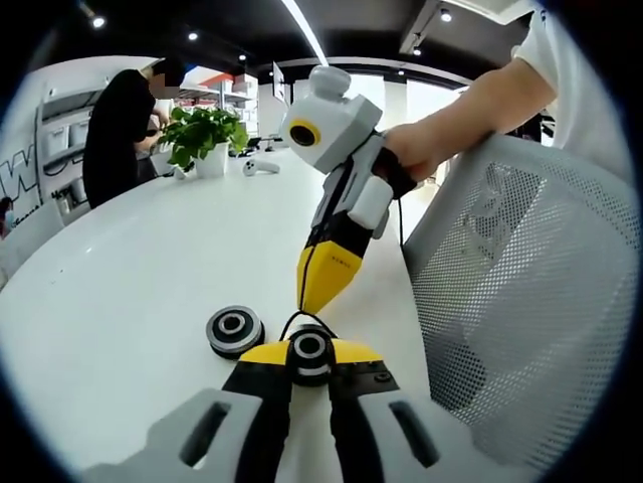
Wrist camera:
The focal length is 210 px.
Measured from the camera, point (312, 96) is 0.14 metres away.
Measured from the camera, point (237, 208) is 0.39 metres away.
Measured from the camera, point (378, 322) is 0.16 metres away.
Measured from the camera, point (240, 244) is 0.27 metres away.
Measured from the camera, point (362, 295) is 0.19 metres away.
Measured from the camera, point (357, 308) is 0.18 metres away.
